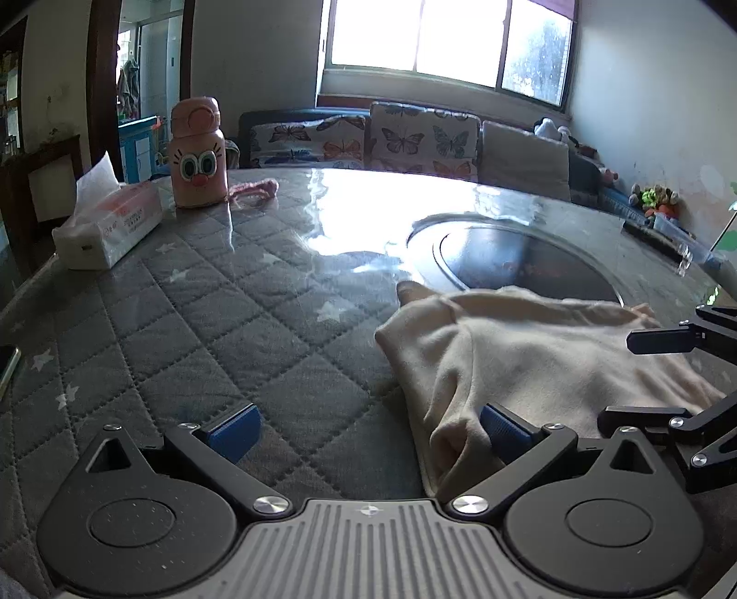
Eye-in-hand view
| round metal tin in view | No. |
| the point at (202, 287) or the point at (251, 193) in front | The point at (202, 287). |
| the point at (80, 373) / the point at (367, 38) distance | 2.88 meters. |
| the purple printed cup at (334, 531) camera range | Can't see any purple printed cup. |
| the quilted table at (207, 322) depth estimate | 0.23 meters. |
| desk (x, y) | (349, 216) |
